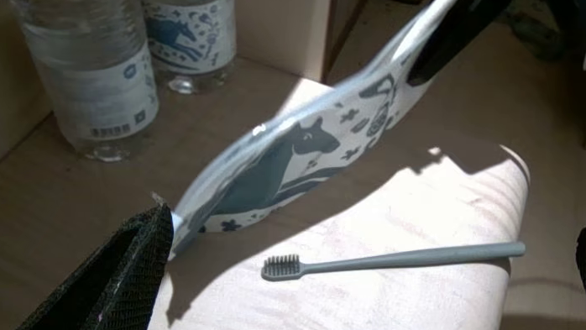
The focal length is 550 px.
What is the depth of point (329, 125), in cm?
32.5
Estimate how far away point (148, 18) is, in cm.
38.8
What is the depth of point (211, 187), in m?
0.293
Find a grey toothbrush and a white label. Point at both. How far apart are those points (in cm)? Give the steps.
Grey toothbrush: at (285, 268), depth ≈ 34.9 cm
White label: at (109, 96), depth ≈ 34.2 cm
Offset in the image plane ≈ 15.4 cm
Depth offset = 34.9 - 34.2 = 0.7 cm
Distance = √(offset in the image plane² + depth offset²) = √(15.4² + 0.7²) = 15.4 cm
